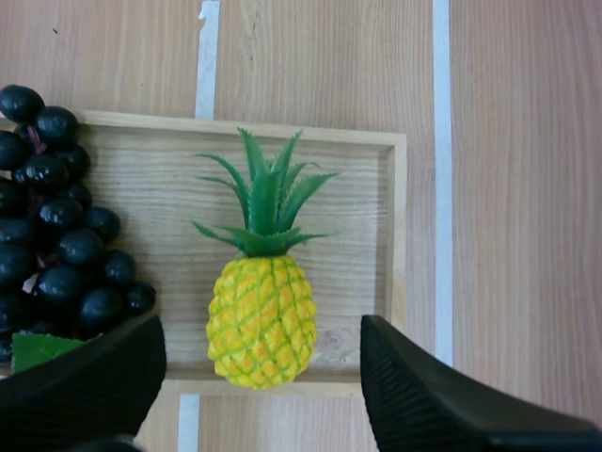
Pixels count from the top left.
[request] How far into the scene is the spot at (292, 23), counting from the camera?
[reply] about 254 millimeters
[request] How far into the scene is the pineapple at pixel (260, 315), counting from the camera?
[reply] about 171 millimeters
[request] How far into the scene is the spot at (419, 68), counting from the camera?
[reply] about 259 millimeters
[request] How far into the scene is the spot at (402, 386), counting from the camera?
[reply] about 81 millimeters
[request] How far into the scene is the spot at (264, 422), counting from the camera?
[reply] about 231 millimeters
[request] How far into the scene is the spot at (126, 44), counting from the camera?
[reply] about 244 millimeters
